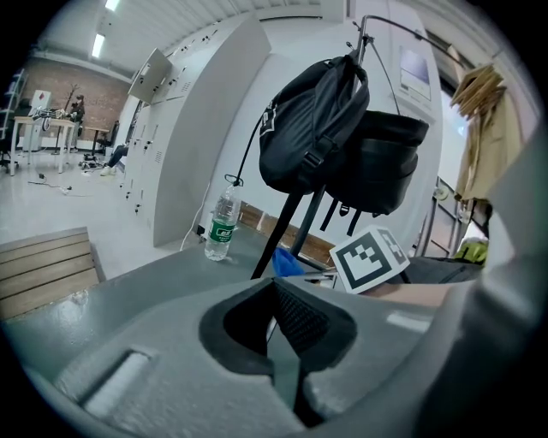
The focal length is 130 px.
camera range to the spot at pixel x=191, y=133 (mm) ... 619
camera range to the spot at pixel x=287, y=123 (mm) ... 261
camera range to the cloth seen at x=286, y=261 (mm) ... 260
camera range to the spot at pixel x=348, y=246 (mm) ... 147
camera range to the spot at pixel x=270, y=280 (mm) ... 100
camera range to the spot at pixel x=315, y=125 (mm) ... 223
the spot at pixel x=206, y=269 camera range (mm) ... 413
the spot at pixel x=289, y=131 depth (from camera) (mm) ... 253
